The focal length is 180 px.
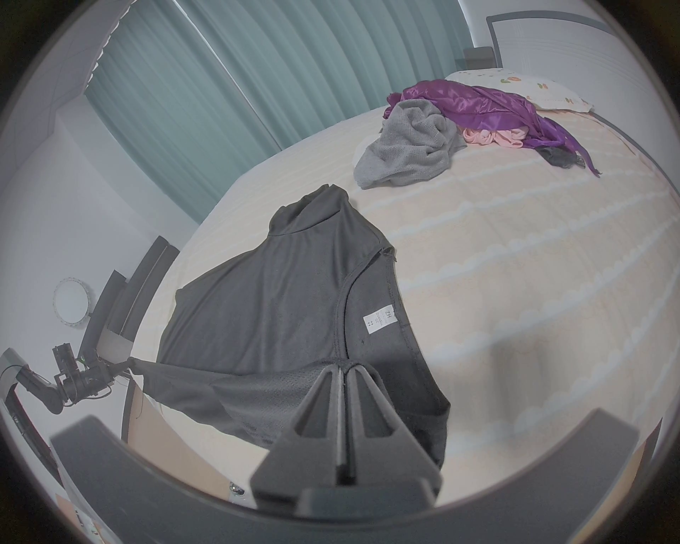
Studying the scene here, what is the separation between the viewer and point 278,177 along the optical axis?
661 millimetres

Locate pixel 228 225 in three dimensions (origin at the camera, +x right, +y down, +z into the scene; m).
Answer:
(-0.396, -0.166, 0.585)

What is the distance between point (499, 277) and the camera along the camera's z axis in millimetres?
147

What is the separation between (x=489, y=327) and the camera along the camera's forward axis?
131 millimetres

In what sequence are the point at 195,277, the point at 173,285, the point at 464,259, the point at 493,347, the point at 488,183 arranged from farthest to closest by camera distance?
the point at 173,285 > the point at 195,277 > the point at 488,183 > the point at 464,259 > the point at 493,347

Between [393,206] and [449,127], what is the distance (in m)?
0.213

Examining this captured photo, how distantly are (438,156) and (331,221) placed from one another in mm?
212

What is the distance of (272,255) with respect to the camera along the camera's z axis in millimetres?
327

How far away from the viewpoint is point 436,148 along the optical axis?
248mm

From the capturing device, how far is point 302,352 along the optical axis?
0.195 metres

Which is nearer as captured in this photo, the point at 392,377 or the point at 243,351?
the point at 392,377

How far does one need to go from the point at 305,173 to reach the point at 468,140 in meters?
0.451

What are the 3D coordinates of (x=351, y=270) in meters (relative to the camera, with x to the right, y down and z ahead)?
(0.016, -0.002, 0.229)

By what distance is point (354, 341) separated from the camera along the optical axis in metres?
0.179

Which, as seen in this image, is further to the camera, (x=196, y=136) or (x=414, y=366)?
(x=196, y=136)

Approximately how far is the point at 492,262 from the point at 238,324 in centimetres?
34.9

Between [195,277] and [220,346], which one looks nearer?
[220,346]

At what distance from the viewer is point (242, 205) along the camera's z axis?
25.37 inches

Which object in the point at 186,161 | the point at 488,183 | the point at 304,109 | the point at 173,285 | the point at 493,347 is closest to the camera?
the point at 493,347

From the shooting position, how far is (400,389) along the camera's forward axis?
136 mm

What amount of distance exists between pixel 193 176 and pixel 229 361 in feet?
7.536

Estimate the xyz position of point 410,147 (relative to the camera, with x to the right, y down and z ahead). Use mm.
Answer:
(110, -192, 240)

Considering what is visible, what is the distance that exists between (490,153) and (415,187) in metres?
0.186
